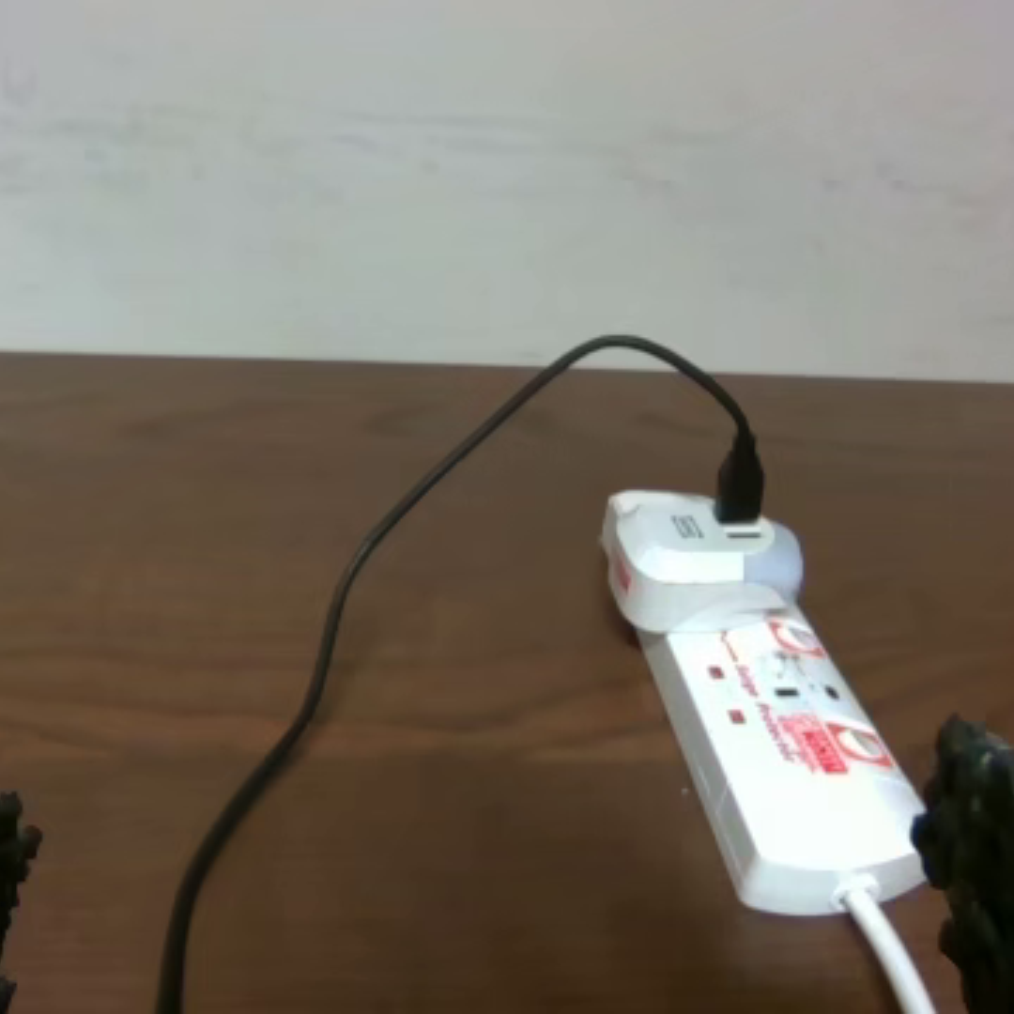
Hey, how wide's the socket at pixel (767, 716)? roughly 63 mm
